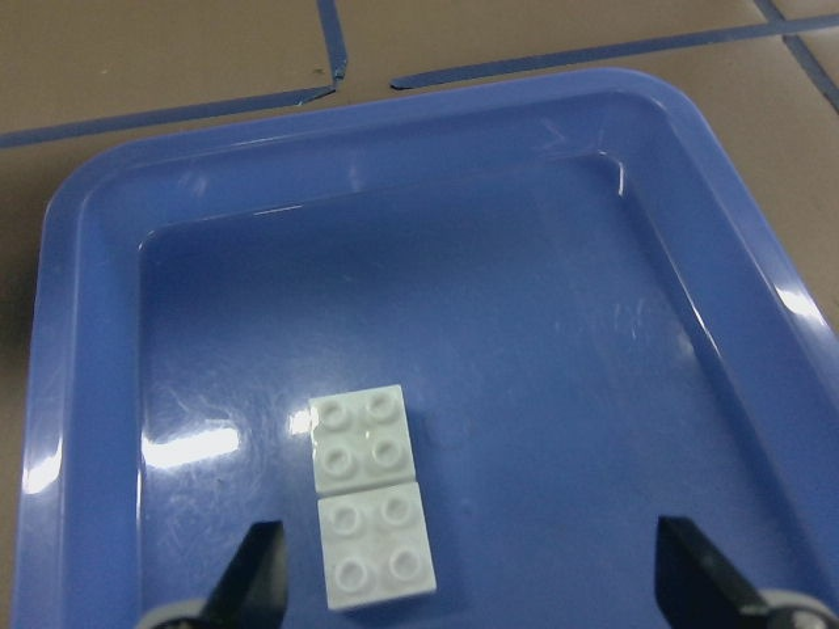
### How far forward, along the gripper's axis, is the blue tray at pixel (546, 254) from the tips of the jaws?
about 0.102 meters

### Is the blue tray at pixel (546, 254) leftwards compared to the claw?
no

